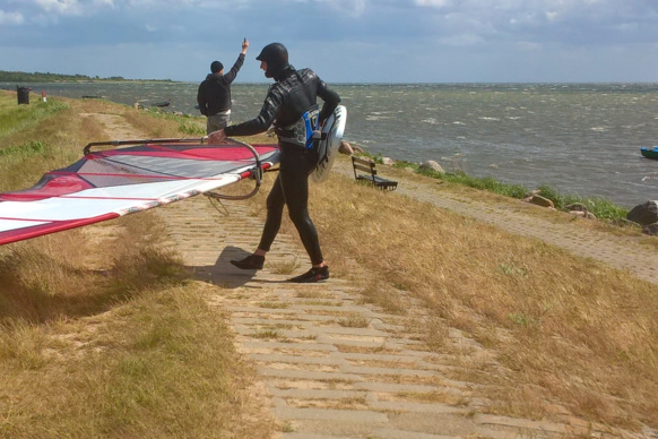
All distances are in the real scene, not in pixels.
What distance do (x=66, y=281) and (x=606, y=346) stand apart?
5.13 m

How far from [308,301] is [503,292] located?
91.9 inches

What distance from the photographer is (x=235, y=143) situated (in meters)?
9.64

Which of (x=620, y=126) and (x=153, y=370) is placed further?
(x=620, y=126)

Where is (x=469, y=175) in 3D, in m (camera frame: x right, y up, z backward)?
(5.81, 1.78, -34.92)

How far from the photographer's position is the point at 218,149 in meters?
10.4

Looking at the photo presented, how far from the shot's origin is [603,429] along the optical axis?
5.52m

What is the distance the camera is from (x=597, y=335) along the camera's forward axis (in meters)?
8.01

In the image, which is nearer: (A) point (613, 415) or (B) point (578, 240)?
(A) point (613, 415)

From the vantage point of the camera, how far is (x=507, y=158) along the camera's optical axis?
44.6m

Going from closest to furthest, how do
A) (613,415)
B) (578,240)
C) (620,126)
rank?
(613,415) < (578,240) < (620,126)

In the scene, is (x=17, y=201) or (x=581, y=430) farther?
(x=17, y=201)

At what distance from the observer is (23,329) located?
665 centimetres

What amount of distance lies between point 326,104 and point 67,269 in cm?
307

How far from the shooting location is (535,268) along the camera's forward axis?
38.9ft

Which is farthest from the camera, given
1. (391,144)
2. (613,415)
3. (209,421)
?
(391,144)

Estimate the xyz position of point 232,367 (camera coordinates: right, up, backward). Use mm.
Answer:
(-687, -1049, -5928)

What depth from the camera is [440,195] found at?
1030 inches

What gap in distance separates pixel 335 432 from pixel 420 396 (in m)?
0.90

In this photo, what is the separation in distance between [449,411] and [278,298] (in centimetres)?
284

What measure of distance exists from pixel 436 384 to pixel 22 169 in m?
12.8

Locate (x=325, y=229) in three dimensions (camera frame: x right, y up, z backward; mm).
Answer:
(-53, -134, -11452)

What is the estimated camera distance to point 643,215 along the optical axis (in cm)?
2427
